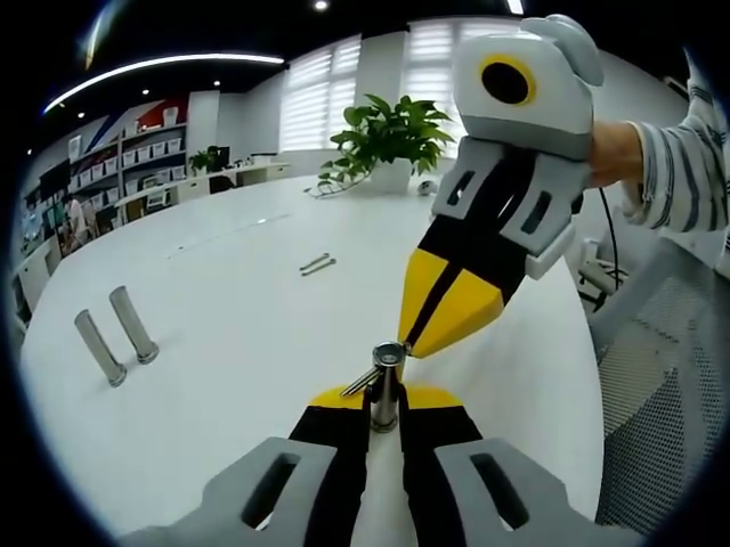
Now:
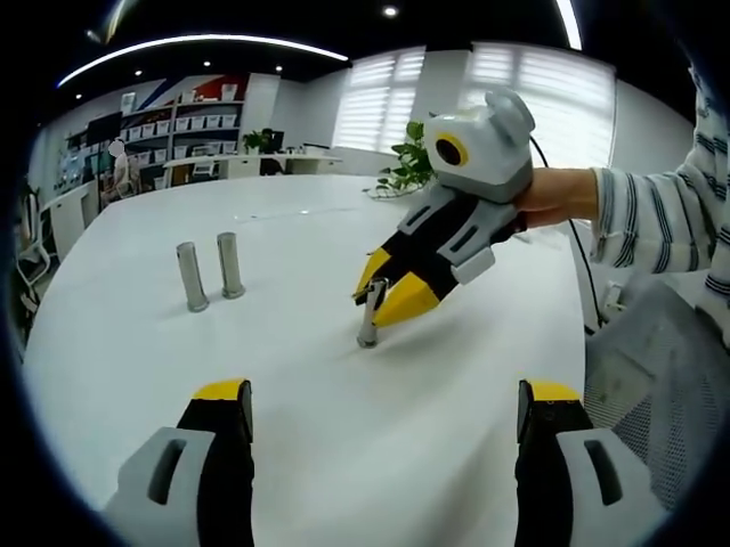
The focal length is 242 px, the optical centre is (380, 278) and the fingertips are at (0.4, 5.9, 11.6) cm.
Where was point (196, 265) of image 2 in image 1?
[96, 333]
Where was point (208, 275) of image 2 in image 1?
[115, 339]
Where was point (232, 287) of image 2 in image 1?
[142, 349]
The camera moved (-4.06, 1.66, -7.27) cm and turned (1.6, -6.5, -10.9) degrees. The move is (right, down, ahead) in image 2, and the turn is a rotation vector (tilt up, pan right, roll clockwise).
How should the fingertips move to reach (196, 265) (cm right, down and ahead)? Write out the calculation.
Match in image 1: (96, 333)
Lens distortion: too large to triangulate
Estimated depth ≈ 17.2 cm
Right of the camera ≈ -16.7 cm
Down from the camera ≈ -1.2 cm
Offset = (right, down, depth) − fingertips = (-16.7, -1.2, 17.2) − (0.4, 5.9, 11.6) = (-17.1, -7.1, 5.6) cm
Would closing now pinch that exact spot? no
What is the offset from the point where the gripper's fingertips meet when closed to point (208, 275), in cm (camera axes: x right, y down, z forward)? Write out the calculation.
Match in image 1: (115, 339)
Lens distortion: too large to triangulate
Estimated depth ≈ 23.7 cm
Right of the camera ≈ -20.7 cm
Down from the camera ≈ -0.4 cm
Offset = (right, down, depth) − fingertips = (-20.7, -0.4, 23.7) − (0.4, 5.9, 11.6) = (-21.1, -6.3, 12.1) cm
Would closing now pinch that exact spot? no
